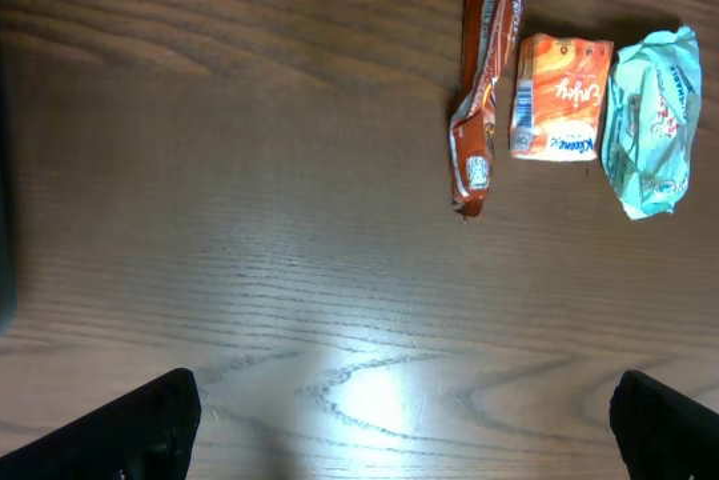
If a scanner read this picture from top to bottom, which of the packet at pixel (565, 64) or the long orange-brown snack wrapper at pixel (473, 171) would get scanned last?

The long orange-brown snack wrapper

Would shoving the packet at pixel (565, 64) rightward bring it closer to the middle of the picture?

No

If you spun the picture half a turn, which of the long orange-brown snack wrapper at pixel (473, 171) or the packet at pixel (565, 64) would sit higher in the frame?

The long orange-brown snack wrapper

